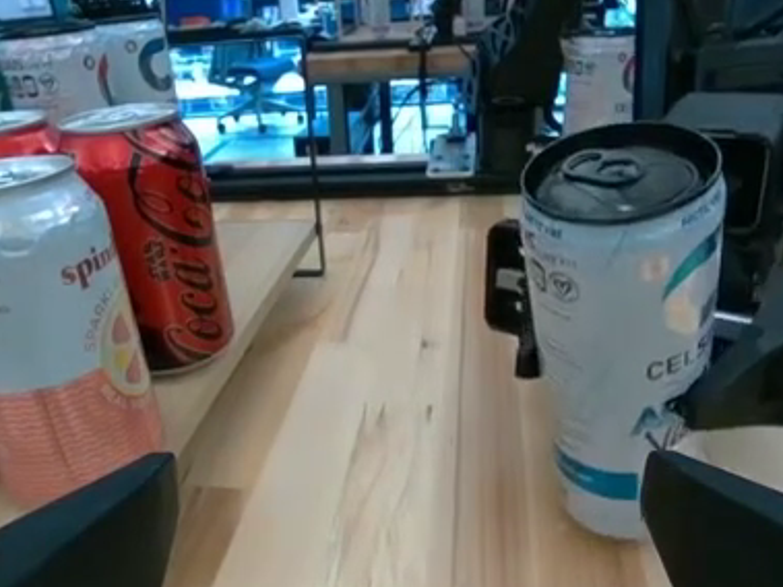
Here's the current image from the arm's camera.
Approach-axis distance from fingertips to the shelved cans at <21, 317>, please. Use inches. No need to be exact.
around 5 inches
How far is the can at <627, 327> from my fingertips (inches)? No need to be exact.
around 5 inches
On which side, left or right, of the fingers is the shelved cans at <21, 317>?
left
